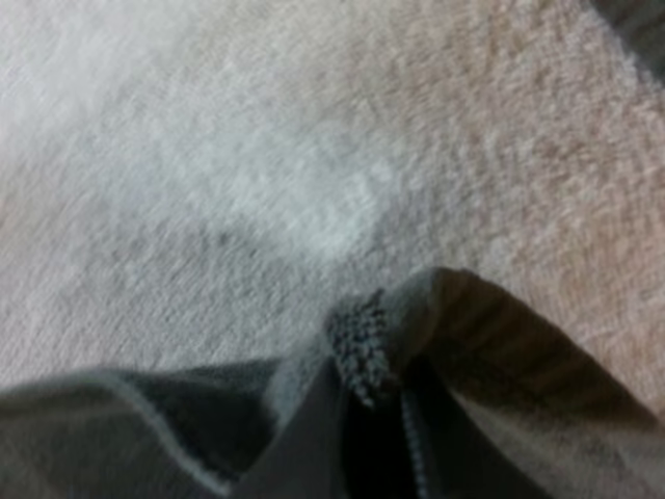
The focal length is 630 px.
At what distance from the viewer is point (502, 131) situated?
0.622 feet

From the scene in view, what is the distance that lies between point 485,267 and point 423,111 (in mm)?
53

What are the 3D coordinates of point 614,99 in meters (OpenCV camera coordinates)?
(0.075, -0.044, 0.175)

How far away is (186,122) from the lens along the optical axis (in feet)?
0.775

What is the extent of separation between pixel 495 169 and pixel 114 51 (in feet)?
0.495

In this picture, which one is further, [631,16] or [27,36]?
[27,36]

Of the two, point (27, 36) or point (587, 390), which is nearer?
point (587, 390)

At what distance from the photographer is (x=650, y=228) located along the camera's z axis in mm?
178

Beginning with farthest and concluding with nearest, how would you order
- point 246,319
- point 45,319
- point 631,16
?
point 45,319 > point 246,319 > point 631,16

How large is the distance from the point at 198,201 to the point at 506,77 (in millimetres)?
121

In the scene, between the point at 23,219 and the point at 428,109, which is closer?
the point at 428,109

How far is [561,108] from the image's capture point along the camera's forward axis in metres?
0.181

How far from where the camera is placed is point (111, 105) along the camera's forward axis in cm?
24.9

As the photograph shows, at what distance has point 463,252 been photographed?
20.3cm

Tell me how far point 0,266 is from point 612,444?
0.267 metres

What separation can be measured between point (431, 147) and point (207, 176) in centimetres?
8.8

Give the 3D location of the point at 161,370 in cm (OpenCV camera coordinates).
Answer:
(-7.5, 4.7, 26.9)

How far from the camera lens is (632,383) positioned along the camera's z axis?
19.0cm

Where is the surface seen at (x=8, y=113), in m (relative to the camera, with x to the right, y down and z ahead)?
(-0.142, -0.062, 0.273)

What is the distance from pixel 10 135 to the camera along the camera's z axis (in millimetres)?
275

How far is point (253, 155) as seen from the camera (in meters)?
0.228

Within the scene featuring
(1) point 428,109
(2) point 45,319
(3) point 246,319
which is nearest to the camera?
(1) point 428,109

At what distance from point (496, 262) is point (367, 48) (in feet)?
0.260
